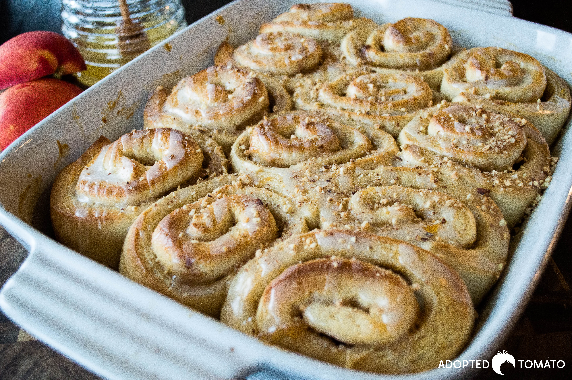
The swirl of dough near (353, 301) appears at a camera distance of 23.9 centimeters.
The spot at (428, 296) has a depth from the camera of 24.0 centimeters.
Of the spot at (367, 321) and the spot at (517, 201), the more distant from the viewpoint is the spot at (517, 201).
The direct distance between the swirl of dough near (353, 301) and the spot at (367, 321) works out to 1.2 centimeters.
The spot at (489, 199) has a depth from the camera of 29.7 centimeters.
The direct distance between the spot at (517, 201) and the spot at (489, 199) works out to 1.4 centimeters.
